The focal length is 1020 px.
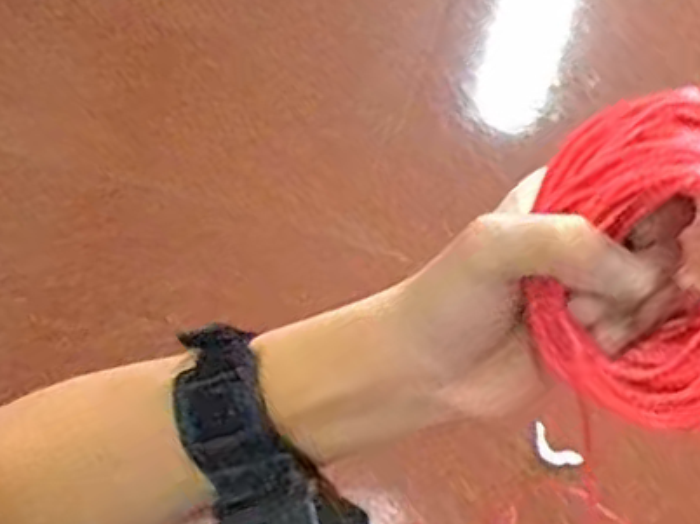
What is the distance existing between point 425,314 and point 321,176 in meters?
1.039

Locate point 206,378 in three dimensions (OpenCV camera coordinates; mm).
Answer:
(-54, 44, 387)

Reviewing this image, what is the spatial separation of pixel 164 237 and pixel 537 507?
0.535 m

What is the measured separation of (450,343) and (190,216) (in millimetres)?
1017

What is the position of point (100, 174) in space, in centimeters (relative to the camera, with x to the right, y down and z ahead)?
(-26.3, -9.1, 106.7)

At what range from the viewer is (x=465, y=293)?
0.329 metres

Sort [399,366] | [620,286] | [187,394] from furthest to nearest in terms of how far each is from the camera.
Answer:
1. [187,394]
2. [399,366]
3. [620,286]

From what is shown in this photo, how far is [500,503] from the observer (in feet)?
3.466

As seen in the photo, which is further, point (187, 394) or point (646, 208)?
point (187, 394)

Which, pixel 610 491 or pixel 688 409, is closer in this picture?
pixel 688 409

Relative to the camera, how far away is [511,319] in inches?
12.96

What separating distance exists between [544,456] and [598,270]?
90.9 centimetres

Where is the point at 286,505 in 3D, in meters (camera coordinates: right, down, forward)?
(-0.023, 0.086, 0.369)

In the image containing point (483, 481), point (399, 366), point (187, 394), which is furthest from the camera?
point (483, 481)

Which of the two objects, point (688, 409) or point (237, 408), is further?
point (237, 408)

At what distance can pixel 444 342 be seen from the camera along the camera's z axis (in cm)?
34.1

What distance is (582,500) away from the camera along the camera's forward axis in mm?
1123

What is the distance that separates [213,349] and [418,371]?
0.271 ft

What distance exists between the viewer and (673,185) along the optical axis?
29.5cm

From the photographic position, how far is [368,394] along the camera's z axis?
1.184 feet

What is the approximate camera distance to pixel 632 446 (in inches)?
46.24

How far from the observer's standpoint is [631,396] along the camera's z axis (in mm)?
308

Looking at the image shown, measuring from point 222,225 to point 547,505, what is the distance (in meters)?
0.541
